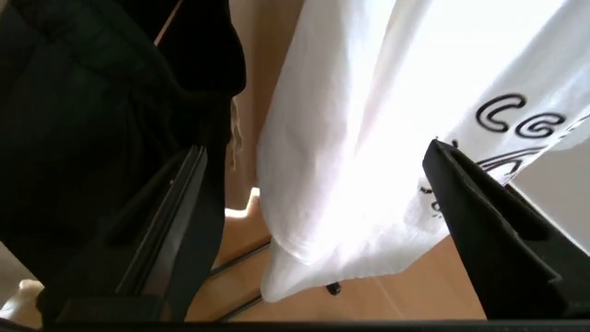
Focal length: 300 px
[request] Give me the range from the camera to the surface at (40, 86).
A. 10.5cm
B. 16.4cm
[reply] B
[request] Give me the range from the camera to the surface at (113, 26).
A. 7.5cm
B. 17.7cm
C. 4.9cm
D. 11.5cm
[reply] B
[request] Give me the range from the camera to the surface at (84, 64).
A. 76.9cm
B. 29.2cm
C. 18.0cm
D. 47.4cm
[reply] C
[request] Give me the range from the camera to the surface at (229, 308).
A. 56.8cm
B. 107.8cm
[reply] B
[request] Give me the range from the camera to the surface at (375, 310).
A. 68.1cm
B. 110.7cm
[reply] B
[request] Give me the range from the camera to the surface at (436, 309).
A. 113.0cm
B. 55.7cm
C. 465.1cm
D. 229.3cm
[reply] A
